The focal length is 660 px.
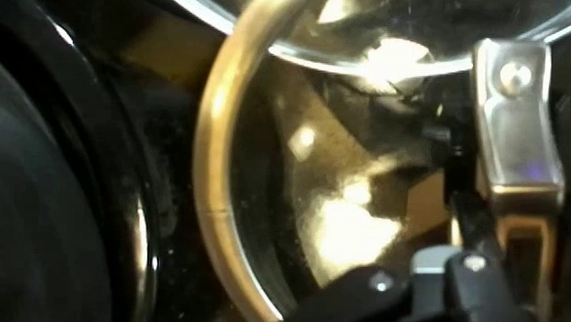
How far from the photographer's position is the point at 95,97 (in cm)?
24.4

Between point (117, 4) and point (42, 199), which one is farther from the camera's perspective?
point (117, 4)

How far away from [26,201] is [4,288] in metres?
0.029

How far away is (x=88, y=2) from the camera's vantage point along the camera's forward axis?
0.248 m

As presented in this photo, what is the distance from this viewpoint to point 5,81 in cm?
24.3

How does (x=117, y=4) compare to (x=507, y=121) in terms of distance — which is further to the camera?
(x=117, y=4)

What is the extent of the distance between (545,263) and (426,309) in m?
0.048

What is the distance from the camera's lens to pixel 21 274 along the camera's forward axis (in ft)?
0.595

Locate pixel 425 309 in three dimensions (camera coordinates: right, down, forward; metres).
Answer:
(0.026, 0.027, 0.118)

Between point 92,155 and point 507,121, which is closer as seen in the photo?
point 507,121

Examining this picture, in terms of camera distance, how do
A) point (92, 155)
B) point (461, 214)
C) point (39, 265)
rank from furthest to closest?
point (92, 155), point (39, 265), point (461, 214)

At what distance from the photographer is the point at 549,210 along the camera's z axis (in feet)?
0.473

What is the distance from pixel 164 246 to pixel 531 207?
0.147m

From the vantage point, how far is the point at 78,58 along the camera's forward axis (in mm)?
245

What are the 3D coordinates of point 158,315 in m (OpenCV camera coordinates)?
(-0.046, 0.057, 0.254)

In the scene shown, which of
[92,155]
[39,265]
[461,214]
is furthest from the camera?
[92,155]

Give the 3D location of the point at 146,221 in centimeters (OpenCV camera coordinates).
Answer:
(-4.8, 2.2, 24.4)

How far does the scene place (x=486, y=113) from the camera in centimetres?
15.6

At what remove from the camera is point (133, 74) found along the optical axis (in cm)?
24.7

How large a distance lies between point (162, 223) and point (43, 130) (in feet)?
0.163

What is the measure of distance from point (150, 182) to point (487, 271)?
15.3 cm

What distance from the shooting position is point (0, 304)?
17.2 cm

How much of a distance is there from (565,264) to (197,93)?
14.2 cm
